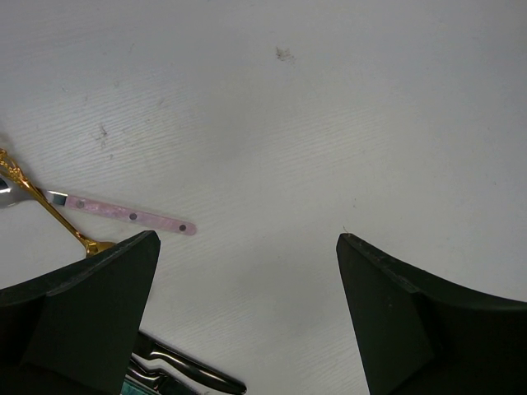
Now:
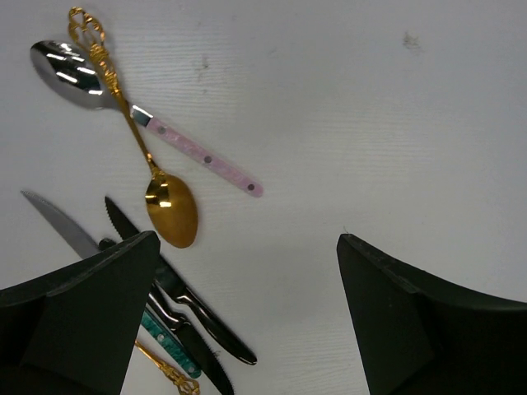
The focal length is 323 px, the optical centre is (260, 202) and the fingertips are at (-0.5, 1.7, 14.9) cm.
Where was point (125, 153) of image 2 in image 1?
[52, 236]
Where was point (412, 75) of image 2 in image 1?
[295, 81]
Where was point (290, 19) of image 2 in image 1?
[168, 69]
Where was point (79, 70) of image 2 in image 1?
out of view
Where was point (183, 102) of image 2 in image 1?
[93, 172]
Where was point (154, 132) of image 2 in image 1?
[74, 208]
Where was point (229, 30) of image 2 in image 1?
[116, 96]
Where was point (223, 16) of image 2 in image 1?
[106, 85]
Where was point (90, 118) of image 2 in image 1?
[8, 215]
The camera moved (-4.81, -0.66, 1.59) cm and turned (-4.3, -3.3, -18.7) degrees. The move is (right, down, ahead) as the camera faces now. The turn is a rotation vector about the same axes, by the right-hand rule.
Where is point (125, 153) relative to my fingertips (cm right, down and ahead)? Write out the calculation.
Same point in image 1: (52, 236)
Lens distortion: small
Corrected for the turn = (52, 236) rotated by (4.3, 3.3, 18.7) degrees = (81, 148)
Shift in x = 81 - 125 = -44 px
Pixels from centre = 81 - 260 = -179 px
Depth = (focal length * move right - pixels from centre * move ahead) / shift = (323 * (-4.81) - (-179) * 1.59) / (-44) = (-1553.63 - (-284.61)) / (-44) = -1269.02 / (-44) = 28.8 cm
Right of the camera = (x - centre x) * depth / focal length = (125 - 260) * 28.8 / 323 = -12.0 cm
Down from the camera = (y - centre y) * depth / focal length = (153 - 202) * 28.8 / 323 = -4.4 cm
Offset = (right, down, depth) - fingertips = (-12.0, -4.4, 28.8) - (-0.5, 1.7, 14.9) = (-11.5, -6.1, 13.9) cm
Between the fingers? no
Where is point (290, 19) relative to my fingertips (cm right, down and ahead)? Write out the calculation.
Same point in image 1: (168, 69)
Lens distortion: small
Corrected for the turn = (168, 69) rotated by (4.3, 3.3, 18.7) degrees = (237, 21)
Shift in x = 237 - 290 = -53 px
Pixels from centre = 237 - 260 = -23 px
Depth = (focal length * move right - pixels from centre * move ahead) / shift = (323 * (-4.81) - (-23) * 1.59) / (-53) = (-1553.63 - (-36.57)) / (-53) = -1517.06 / (-53) = 28.6 cm
Right of the camera ~ 2.7 cm
Down from the camera ~ -16.5 cm
Offset = (right, down, depth) - fingertips = (2.7, -16.5, 28.6) - (-0.5, 1.7, 14.9) = (3.2, -18.2, 13.7) cm
Between the fingers? no
